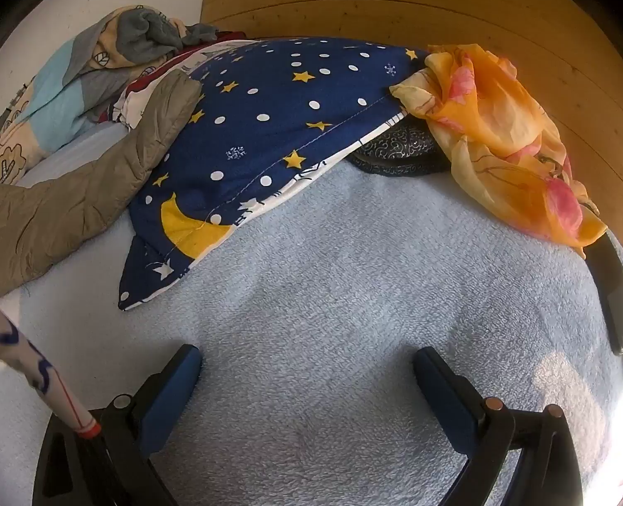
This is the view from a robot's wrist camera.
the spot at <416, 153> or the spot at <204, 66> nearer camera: the spot at <416, 153>
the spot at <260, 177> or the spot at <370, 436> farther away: the spot at <260, 177>
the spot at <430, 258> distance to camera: 12.7 cm
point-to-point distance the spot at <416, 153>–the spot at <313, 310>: 14.1 cm
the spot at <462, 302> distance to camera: 10.7 cm
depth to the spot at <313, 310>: 11.3 cm
